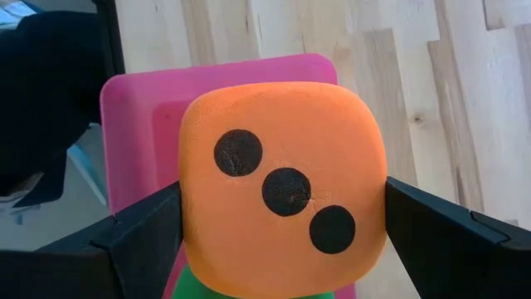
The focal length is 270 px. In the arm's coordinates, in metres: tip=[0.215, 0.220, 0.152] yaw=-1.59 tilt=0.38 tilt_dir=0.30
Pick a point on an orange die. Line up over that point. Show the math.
Orange die: at (284, 188)
Where the gripper would land: (290, 193)
Gap right in the image: about -0.001 m
Gap up in the image: about 0.004 m
Image right, in the arm's axes = (cos(yaw), sin(yaw)) = (cos(-1.59), sin(-1.59)) = (-0.019, -1.000)
Image up, in the arm's axes = (-sin(yaw), cos(yaw)) = (1.000, -0.019)
Move = gap right * image right + gap up * image up = -0.001 * (-0.019, -1.000) + 0.004 * (1.000, -0.019) = (0.004, 0.001) m
Goal = tip + move = (0.215, 0.220) + (0.004, 0.001) = (0.219, 0.221) m
Length of the move = sqrt(0.004^2 + 0.001^2) = 0.004 m
Lined up before moving (within 0.02 m)? 0.004 < 0.02, so yes
